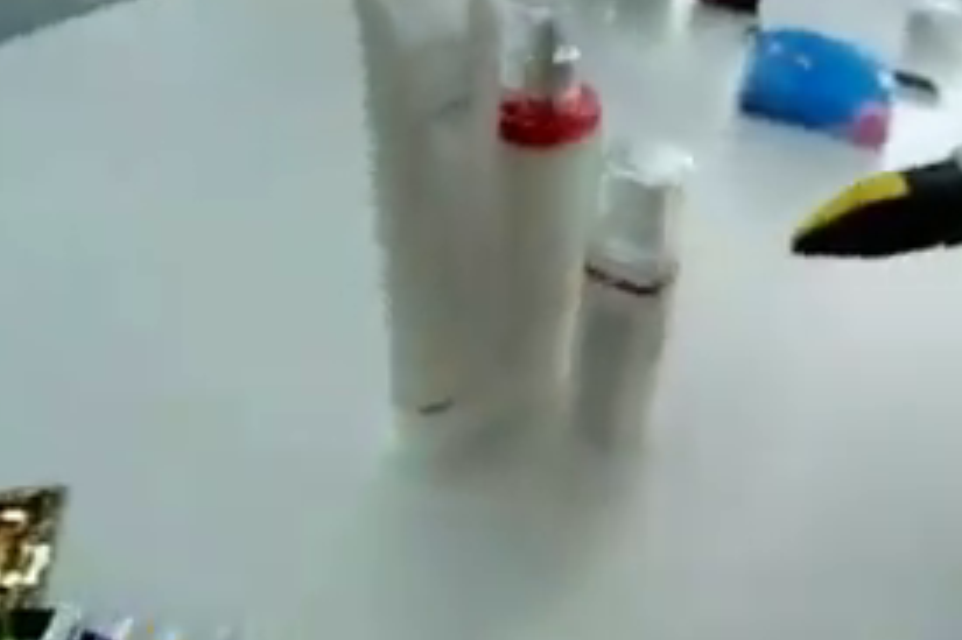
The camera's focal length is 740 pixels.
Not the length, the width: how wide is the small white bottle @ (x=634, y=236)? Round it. About 1 in across.
